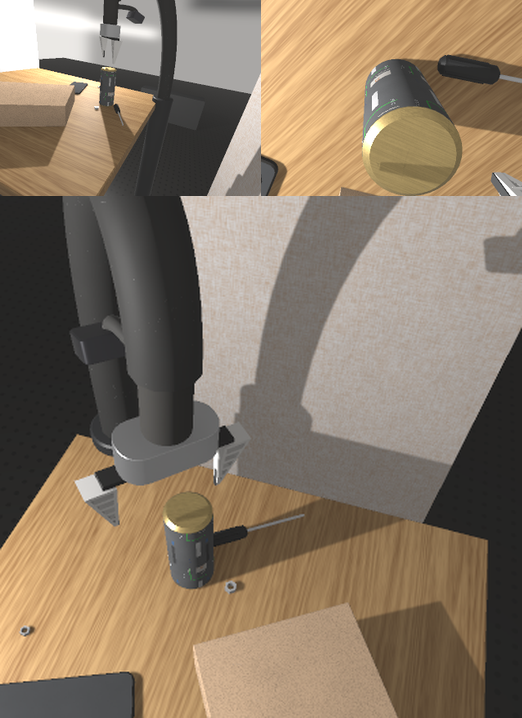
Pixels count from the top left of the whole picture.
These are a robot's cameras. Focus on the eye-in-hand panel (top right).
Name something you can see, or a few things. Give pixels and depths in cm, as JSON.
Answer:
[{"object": "screwdriver", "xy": [487, 73], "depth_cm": 28.8}, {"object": "can", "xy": [407, 132], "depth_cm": 17.2}]

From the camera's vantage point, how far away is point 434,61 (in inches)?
11.79

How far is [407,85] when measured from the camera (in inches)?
8.31

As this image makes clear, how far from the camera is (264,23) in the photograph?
0.918 feet

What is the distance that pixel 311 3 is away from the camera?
0.28m

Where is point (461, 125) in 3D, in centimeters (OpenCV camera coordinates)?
(6.4, 2.6, 31.9)

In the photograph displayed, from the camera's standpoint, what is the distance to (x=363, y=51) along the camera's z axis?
29.3 cm

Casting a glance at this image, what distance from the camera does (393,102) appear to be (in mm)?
183

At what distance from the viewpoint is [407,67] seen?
10.43 inches

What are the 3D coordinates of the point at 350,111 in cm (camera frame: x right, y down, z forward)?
(-3.8, 1.3, 30.9)

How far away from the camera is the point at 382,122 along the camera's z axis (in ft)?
0.56

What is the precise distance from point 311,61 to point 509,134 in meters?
0.19
